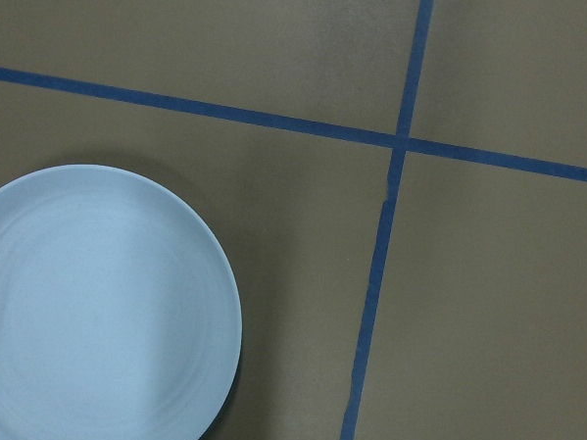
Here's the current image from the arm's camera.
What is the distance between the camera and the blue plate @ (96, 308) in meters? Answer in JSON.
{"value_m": 0.342}
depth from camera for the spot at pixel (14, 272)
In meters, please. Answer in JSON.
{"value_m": 0.340}
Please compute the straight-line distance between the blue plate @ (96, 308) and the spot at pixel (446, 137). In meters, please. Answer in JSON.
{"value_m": 0.291}
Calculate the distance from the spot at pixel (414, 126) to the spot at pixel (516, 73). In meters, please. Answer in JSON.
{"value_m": 0.085}
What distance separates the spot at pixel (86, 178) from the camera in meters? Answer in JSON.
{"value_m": 0.326}
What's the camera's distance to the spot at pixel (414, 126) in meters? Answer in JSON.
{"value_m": 0.337}
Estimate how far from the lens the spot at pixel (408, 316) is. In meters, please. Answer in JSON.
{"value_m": 0.337}
